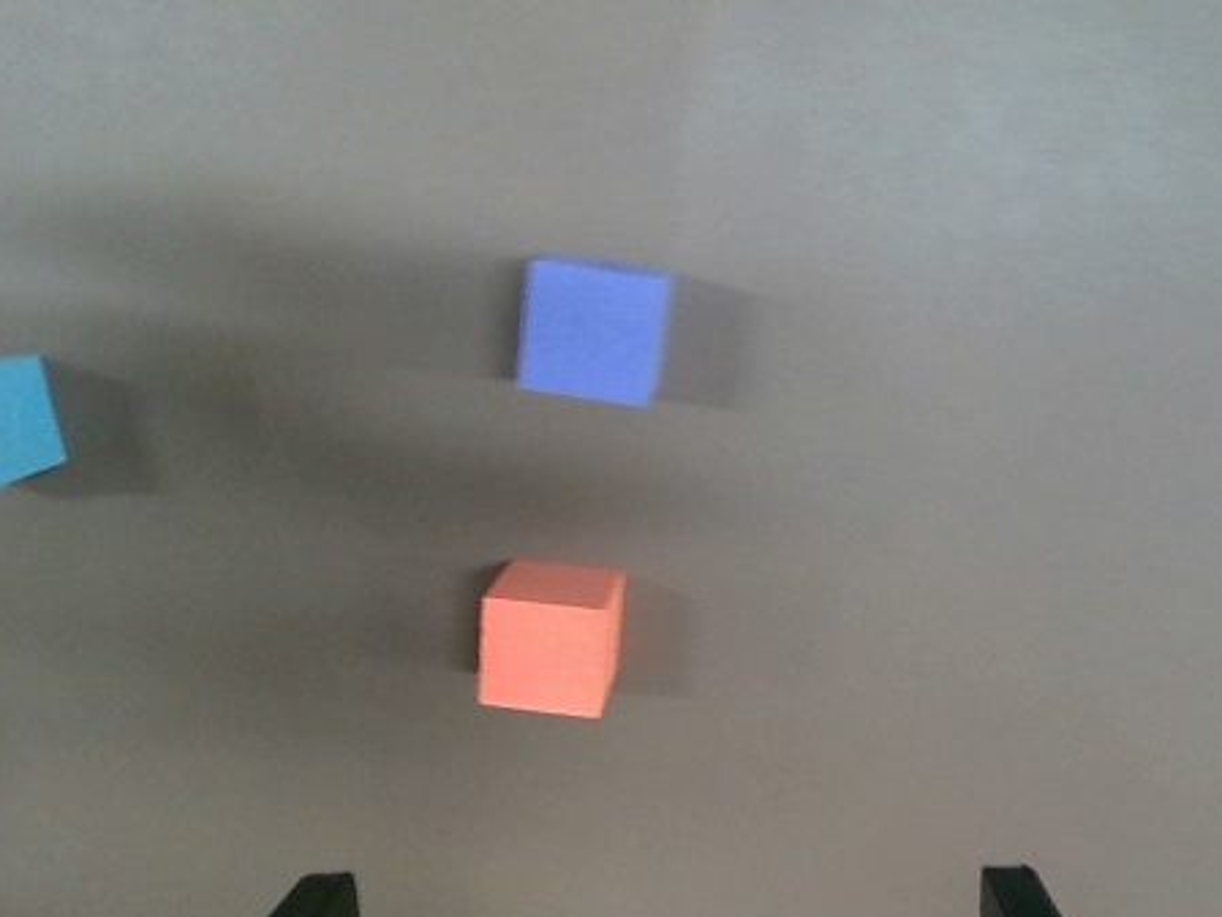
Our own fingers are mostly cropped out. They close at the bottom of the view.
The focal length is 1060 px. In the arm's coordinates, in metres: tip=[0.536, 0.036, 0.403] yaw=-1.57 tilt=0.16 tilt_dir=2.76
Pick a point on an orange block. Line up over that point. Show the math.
Orange block: at (551, 616)
Going straight down, the gripper lands at: (759, 416)
Gap right in the picture ≈ -0.103 m
Gap up in the picture ≈ -0.090 m
Picture right, in the arm's axes = (cos(yaw), sin(yaw)) = (cos(-1.57), sin(-1.57)) = (0.001, -1.000)
Picture up, in the arm's axes = (-sin(yaw), cos(yaw)) = (1.000, 0.001)
Move = gap right · picture right + gap up · picture up = -0.103 · (0.001, -1.000) + (-0.090) · (1.000, 0.001) = (-0.090, 0.103) m
Target = tip + move = (0.536, 0.036) + (-0.090, 0.103) = (0.446, 0.139) m
Length of the move = √((-0.090)² + 0.103²) = 0.137 m
Lined up to begin with (within 0.02 m)? 0.137 ≥ 0.02, so no
